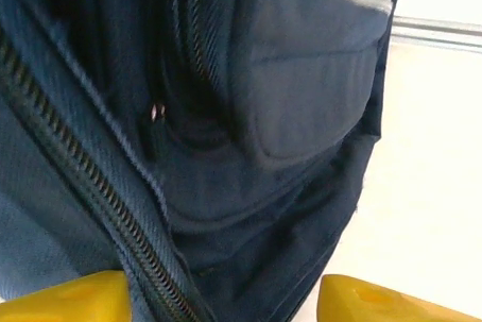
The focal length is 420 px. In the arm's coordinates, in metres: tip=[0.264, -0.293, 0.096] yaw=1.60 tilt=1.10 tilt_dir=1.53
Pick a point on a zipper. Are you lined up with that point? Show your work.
Zipper: pixel (81, 164)
Going straight down, the gripper lands at: (203, 285)
Gap right in the image: about -0.015 m
Gap up in the image: about 0.038 m
Image right, in the arm's axes = (cos(yaw), sin(yaw)) = (cos(1.60), sin(1.60)) = (-0.029, 1.000)
Image up, in the arm's axes = (-sin(yaw), cos(yaw)) = (-1.000, -0.029)
Move = gap right * image right + gap up * image up = -0.015 * (-0.029, 1.000) + 0.038 * (-1.000, -0.029) = (-0.038, -0.016) m
Target = tip + move = (0.264, -0.293) + (-0.038, -0.016) = (0.226, -0.309) m
Distance to move = sqrt((-0.038)^2 + (-0.016)^2) = 0.041 m
Lined up (within 0.02 m)? 0.041 >= 0.02, so no
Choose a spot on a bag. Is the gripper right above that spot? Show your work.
Bag: pixel (225, 26)
Going straight down, the gripper lands at: (203, 285)
Gap right in the image: about 0.016 m
Gap up in the image: about 0.056 m
Image right, in the arm's axes = (cos(yaw), sin(yaw)) = (cos(1.60), sin(1.60)) = (-0.029, 1.000)
Image up, in the arm's axes = (-sin(yaw), cos(yaw)) = (-1.000, -0.029)
Move = gap right * image right + gap up * image up = 0.016 * (-0.029, 1.000) + 0.056 * (-1.000, -0.029) = (-0.056, 0.014) m
Target = tip + move = (0.264, -0.293) + (-0.056, 0.014) = (0.208, -0.279) m
Distance to move = sqrt((-0.056)^2 + 0.014^2) = 0.058 m
Lined up (within 0.02 m)? 0.058 >= 0.02, so no
